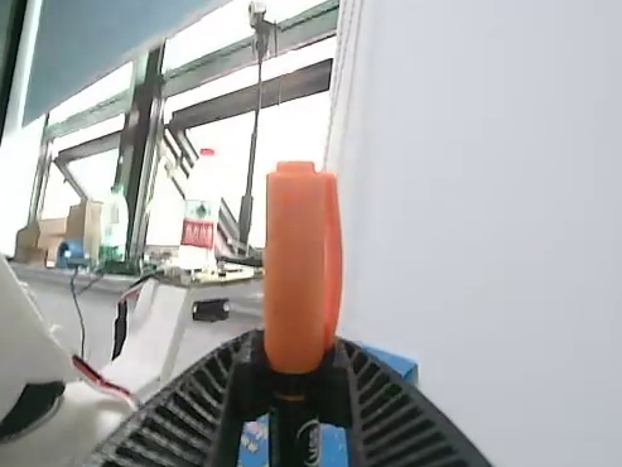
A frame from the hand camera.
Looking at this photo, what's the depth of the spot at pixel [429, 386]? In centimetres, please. 60.4 centimetres.
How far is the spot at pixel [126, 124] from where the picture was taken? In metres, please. 2.005 metres.
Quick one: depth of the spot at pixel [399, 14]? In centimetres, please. 75.6 centimetres.
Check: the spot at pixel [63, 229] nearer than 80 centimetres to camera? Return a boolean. False
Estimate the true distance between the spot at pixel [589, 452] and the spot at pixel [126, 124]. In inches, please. 72.8 inches.
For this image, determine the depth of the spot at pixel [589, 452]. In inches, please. 18.7 inches.
